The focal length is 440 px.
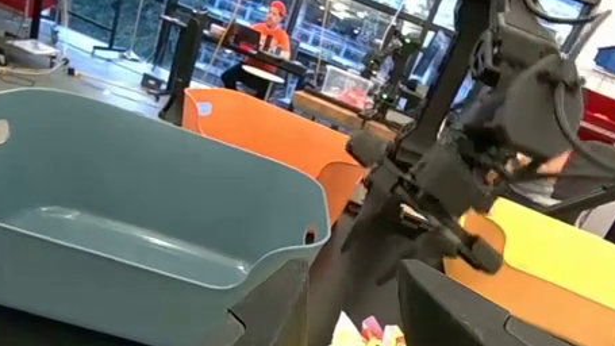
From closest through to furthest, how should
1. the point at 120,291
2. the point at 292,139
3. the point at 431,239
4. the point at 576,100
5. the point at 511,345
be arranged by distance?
1. the point at 511,345
2. the point at 120,291
3. the point at 576,100
4. the point at 431,239
5. the point at 292,139

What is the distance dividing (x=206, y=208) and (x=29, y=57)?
4228 millimetres

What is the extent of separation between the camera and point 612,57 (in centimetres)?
383.7

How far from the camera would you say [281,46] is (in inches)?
158.58

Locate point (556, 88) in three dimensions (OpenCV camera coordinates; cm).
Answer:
(19.0, -6.4, 33.5)

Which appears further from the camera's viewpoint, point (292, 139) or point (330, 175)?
point (292, 139)

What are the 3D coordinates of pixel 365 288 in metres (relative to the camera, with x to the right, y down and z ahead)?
(0.070, 0.139, 0.519)

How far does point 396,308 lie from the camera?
49.6 cm

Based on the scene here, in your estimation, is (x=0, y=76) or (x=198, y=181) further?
(x=0, y=76)

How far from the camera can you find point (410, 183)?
40.9 centimetres

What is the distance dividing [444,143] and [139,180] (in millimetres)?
292

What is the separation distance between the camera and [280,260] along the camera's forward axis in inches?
11.40

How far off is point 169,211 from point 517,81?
332 millimetres

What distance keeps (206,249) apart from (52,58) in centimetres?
424.7

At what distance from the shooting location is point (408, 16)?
4182 millimetres

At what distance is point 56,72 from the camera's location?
154.39 inches

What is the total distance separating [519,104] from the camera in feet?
1.094

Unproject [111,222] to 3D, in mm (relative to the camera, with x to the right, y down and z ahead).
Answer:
(-193, 49, 431)

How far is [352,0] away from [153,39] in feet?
6.505

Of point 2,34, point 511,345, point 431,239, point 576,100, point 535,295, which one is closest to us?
point 511,345

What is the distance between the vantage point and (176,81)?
11.952 ft

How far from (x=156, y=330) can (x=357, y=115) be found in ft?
6.679

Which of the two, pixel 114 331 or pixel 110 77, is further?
pixel 110 77
